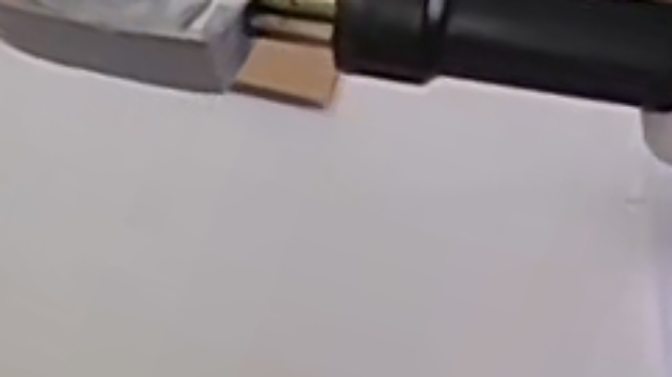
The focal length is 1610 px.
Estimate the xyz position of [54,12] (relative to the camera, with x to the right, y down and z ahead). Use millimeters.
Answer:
(-83, -52, 469)

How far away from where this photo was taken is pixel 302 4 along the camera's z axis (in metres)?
0.473

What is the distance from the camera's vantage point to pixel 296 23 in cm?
47.3

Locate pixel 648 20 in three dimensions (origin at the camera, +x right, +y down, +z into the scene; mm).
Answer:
(87, -46, 452)

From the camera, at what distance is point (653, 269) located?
63.2 centimetres

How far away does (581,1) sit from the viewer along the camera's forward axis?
17.95 inches

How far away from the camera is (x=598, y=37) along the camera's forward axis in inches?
17.82

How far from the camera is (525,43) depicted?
456 mm

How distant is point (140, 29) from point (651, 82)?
146 mm

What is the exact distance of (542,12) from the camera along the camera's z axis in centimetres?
45.6

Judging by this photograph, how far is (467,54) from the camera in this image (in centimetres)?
46.0

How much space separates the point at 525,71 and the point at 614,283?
19.6 centimetres

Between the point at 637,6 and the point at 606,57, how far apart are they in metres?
0.018

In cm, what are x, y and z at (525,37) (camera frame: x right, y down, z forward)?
(5.3, -4.2, 45.6)

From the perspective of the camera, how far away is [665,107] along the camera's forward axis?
450 millimetres
